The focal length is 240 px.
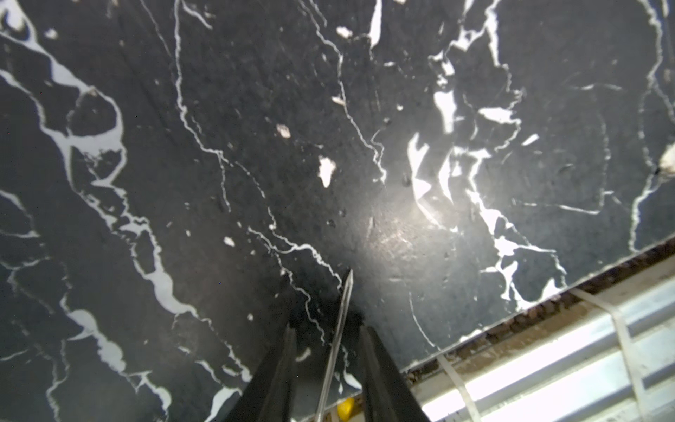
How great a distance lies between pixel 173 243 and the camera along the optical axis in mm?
86

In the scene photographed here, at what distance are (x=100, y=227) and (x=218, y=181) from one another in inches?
1.76

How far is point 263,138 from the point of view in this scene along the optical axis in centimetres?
8.2

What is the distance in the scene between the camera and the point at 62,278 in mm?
85

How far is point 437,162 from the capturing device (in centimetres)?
8.7

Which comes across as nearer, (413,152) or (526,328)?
(413,152)

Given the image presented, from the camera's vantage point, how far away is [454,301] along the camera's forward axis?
0.10 m

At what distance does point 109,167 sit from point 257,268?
59mm

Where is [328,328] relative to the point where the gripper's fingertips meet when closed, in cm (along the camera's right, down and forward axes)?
(-0.1, -0.4, 0.0)

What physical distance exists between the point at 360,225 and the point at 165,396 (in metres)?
0.10

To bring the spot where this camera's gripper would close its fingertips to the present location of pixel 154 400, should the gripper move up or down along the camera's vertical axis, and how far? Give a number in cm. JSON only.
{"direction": "down", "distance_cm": 2.3}

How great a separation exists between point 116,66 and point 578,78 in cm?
15.9

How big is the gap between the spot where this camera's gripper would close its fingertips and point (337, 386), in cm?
2.2

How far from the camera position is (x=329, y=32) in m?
0.08

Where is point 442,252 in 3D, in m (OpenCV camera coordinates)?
(0.044, 0.017, 0.093)

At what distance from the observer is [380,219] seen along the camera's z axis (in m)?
0.09

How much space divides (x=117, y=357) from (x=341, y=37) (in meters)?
0.14

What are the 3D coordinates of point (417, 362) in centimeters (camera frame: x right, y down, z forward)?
(3.7, 6.3, 10.1)

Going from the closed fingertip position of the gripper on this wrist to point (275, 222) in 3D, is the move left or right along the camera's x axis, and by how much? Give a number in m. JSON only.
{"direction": "left", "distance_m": 0.020}

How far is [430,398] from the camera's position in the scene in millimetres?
105

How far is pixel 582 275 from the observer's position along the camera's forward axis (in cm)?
9.9

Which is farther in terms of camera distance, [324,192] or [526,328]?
[526,328]

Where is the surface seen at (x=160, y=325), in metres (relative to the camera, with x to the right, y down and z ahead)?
(-0.065, 0.043, 0.091)

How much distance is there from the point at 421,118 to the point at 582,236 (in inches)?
3.24
